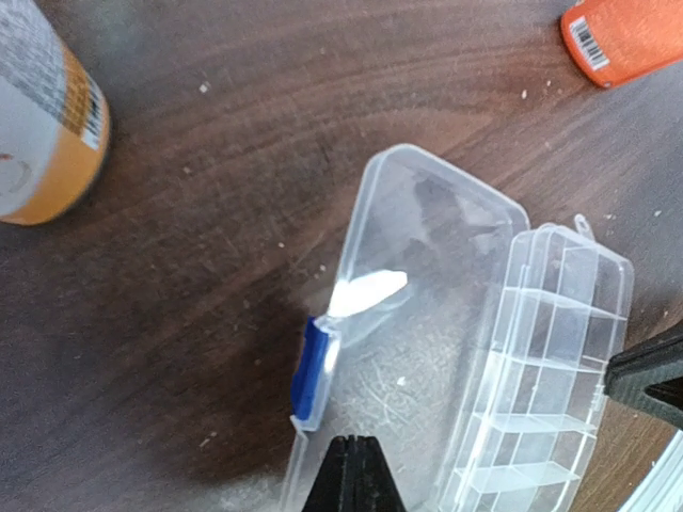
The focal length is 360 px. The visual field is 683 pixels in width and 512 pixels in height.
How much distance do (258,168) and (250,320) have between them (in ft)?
0.154

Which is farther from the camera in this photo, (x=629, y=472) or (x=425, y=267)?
(x=629, y=472)

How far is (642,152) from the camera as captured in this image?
0.533 ft

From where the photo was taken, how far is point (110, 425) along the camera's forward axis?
92mm

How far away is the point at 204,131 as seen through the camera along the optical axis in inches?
3.98

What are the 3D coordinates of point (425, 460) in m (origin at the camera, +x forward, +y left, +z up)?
(0.121, -0.028, -0.073)

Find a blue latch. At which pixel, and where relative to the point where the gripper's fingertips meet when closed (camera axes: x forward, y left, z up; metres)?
(311,368), offset (0.009, 0.013, 0.023)

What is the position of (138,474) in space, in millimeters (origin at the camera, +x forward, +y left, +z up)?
(94, 72, -71)

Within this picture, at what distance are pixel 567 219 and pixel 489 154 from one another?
49mm

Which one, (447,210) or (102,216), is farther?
(447,210)

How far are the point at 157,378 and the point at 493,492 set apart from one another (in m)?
0.133

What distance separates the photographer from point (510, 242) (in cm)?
13.0

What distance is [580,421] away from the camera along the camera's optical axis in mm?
140

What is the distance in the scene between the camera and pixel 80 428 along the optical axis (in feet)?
0.291

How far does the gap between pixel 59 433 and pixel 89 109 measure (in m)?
0.105

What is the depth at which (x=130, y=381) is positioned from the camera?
95mm

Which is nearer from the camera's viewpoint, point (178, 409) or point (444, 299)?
point (178, 409)

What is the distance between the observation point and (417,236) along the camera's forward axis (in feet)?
0.393
